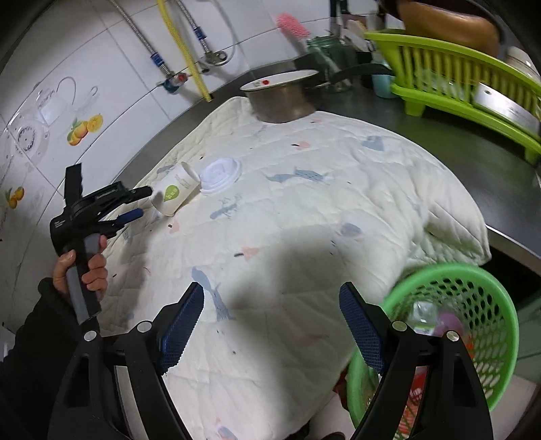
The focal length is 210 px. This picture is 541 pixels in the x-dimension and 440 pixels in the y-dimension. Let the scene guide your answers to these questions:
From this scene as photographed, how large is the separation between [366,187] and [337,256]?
0.099 metres

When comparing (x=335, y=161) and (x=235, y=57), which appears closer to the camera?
(x=335, y=161)

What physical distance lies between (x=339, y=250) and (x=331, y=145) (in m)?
0.192

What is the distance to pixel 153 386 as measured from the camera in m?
0.043

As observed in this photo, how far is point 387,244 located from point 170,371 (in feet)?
0.955

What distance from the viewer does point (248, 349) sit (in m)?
0.182

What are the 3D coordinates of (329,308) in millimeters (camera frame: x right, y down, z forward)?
(55, 72, 179)

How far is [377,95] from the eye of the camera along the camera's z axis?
0.381 metres

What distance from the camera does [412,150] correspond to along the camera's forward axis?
240 millimetres

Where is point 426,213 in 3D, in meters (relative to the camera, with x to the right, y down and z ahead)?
(0.191, -0.021, 0.200)

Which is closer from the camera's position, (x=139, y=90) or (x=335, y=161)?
(x=335, y=161)

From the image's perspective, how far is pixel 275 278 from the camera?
0.714 ft

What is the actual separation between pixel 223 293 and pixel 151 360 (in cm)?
18.0

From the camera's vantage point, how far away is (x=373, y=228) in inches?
8.05

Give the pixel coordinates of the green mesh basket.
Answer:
[487, 304]

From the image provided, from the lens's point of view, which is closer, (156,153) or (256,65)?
(156,153)

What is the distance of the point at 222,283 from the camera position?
240 mm

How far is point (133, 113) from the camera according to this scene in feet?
1.176
